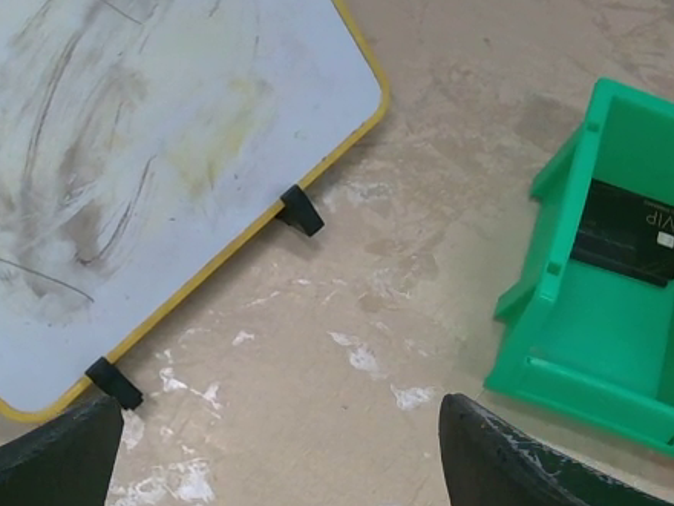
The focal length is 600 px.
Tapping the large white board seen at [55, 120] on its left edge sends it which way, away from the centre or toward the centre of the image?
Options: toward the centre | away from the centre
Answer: toward the centre
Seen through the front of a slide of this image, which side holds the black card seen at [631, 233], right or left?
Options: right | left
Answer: right
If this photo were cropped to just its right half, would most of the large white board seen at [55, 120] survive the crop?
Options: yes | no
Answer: no
